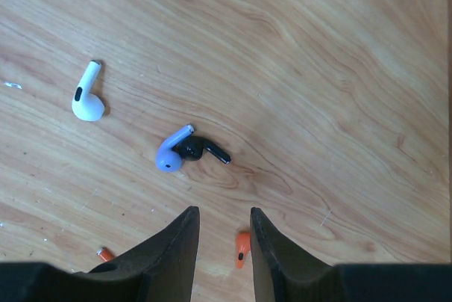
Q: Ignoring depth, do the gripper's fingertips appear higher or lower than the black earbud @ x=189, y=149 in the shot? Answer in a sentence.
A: The gripper's fingertips are lower in the shot.
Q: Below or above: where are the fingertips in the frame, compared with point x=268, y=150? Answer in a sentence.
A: In the frame, the fingertips are below point x=268, y=150.
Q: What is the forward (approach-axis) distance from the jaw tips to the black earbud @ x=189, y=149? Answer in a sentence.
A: Ignoring sideways offset, the black earbud @ x=189, y=149 is ahead of the fingertips along the approach axis by 0.045 m.
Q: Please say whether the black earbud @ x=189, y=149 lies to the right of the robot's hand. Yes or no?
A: No
